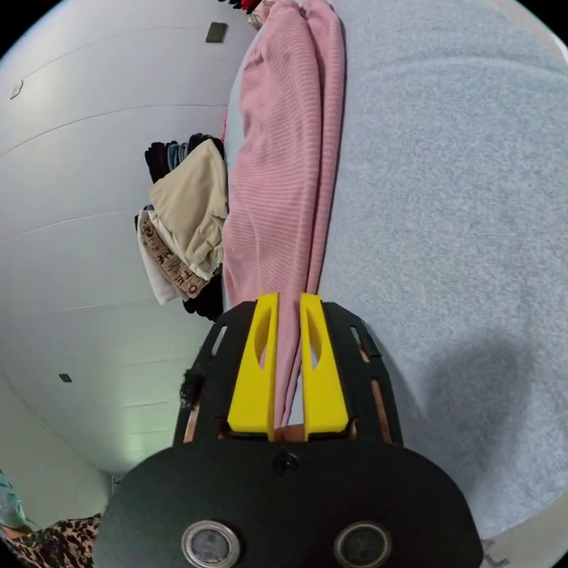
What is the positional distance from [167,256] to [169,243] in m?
0.050

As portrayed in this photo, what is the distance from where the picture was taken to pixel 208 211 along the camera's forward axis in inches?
27.06

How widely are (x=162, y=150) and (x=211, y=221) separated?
387 mm

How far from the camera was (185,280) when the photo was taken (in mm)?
745

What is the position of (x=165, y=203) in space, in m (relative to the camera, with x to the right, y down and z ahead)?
(-0.423, -0.297, 0.662)

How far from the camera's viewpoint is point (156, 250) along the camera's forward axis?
69.8 cm

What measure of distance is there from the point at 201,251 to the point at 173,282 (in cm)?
17.2

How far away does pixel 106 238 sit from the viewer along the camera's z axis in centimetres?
99.3

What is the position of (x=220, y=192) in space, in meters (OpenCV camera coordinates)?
(-0.209, -0.300, 0.638)

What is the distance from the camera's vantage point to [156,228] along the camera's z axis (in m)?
0.687

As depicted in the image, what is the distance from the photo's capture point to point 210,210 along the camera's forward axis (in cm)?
68.0

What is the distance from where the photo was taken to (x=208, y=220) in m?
0.693

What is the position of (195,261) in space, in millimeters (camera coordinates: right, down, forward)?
(-314, -84, 711)

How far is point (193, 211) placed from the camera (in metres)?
0.674

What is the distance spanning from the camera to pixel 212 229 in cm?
70.6
